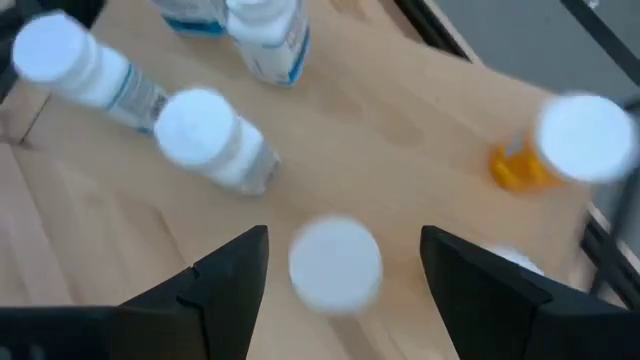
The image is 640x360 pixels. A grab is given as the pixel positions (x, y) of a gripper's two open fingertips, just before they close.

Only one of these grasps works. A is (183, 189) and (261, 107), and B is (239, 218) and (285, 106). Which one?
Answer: A

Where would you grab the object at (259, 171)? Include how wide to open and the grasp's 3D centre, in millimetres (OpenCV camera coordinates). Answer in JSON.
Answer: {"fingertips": [[187, 190], [254, 103]], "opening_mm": 62, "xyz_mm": [-55, -20, 184]}

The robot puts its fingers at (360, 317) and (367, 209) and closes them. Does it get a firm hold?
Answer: Yes

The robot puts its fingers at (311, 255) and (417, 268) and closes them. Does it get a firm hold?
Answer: No

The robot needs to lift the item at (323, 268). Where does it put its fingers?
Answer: [[282, 238], [392, 283]]

